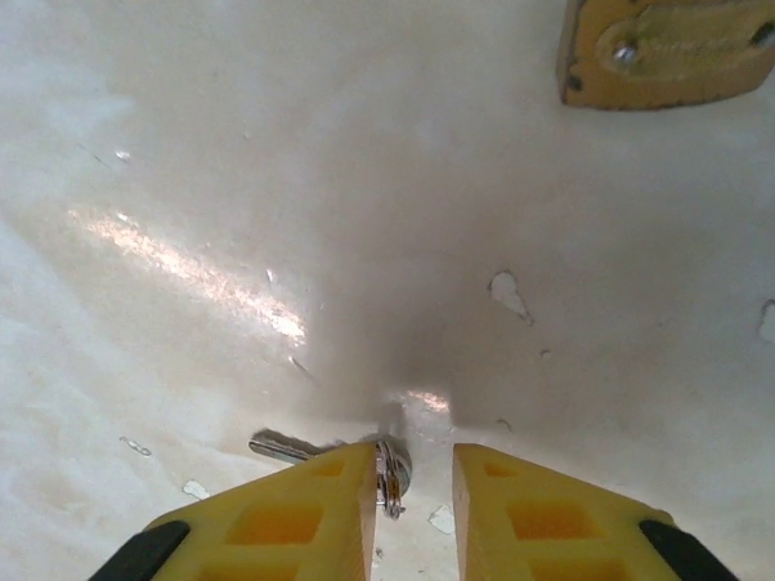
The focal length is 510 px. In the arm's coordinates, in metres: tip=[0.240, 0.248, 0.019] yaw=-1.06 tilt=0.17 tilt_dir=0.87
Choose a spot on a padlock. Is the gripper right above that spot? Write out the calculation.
Padlock: at (676, 34)
Going straight down, the gripper lands at: (418, 432)
Gap right in the image ≈ 0.033 m
Gap up in the image ≈ 0.072 m
Image right, in the arm's axes = (cos(yaw), sin(yaw)) = (cos(-1.06), sin(-1.06)) = (0.489, -0.872)
Image up, in the arm's axes = (-sin(yaw), cos(yaw)) = (0.872, 0.489)
Move = gap right × image right + gap up × image up = 0.033 × (0.489, -0.872) + 0.072 × (0.872, 0.489) = (0.079, 0.006) m
Target = tip + move = (0.240, 0.248) + (0.079, 0.006) = (0.319, 0.254) m
Distance to move = √(0.079² + 0.006²) = 0.079 m
Lined up (within 0.02 m)? 0.079 ≥ 0.02, so no
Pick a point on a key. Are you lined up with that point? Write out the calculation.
Key: at (286, 447)
Going straight down, the gripper lands at: (418, 432)
Gap right in the image ≈ -0.028 m
Gap up in the image ≈ -0.004 m
Image right, in the arm's axes = (cos(yaw), sin(yaw)) = (cos(-1.06), sin(-1.06)) = (0.489, -0.872)
Image up, in the arm's axes = (-sin(yaw), cos(yaw)) = (0.872, 0.489)
Move = gap right × image right + gap up × image up = -0.028 × (0.489, -0.872) + (-0.004) × (0.872, 0.489) = (-0.017, 0.022) m
Target = tip + move = (0.240, 0.248) + (-0.017, 0.022) = (0.223, 0.270) m
Distance to move = √((-0.017)² + 0.022²) = 0.028 m
Lined up (within 0.02 m)? 0.028 ≥ 0.02, so no
